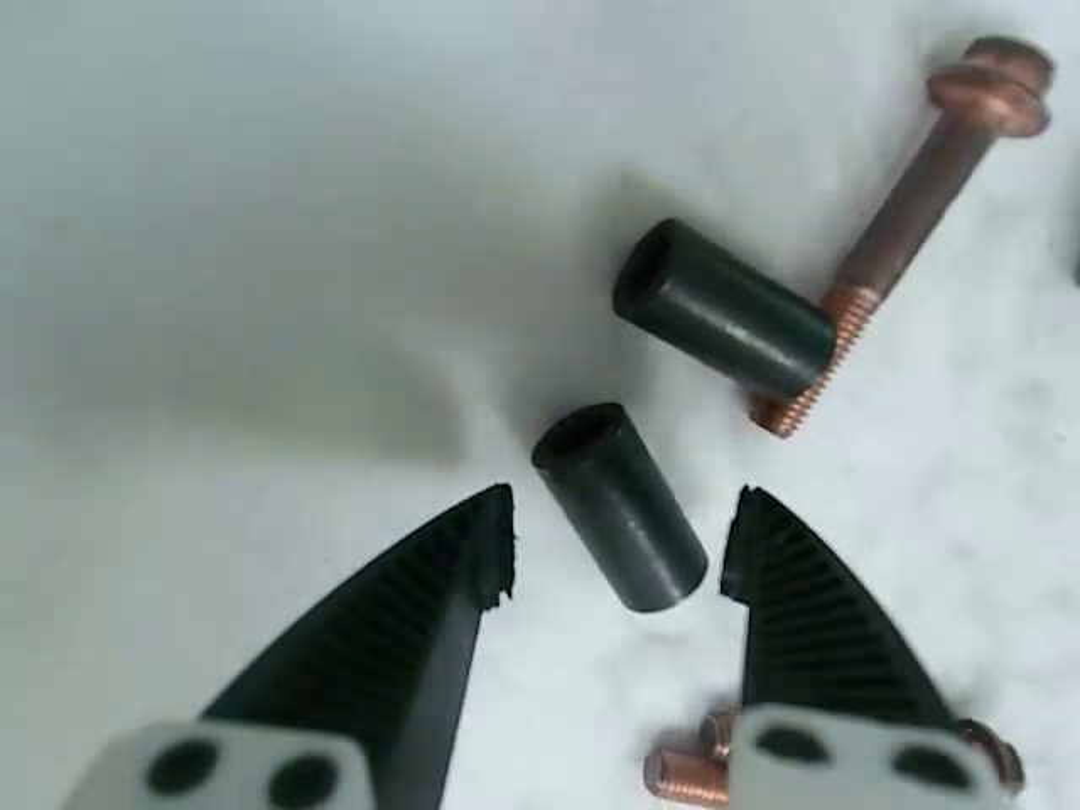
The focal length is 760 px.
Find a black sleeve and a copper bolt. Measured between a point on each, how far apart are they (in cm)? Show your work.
Black sleeve: at (628, 508), depth: about 13.8 cm
Copper bolt: at (920, 178), depth: about 14.9 cm
Gap across the image: about 8.6 cm
Depth gap = 14.9 - 13.8 = 1.1 cm
Distance = sqrt(gap across the image^2 + depth gap^2) = sqrt(8.6^2 + 1.1^2) = 8.7 cm
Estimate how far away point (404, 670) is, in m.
0.092
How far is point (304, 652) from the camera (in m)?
0.094
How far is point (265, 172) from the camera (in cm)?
11.8
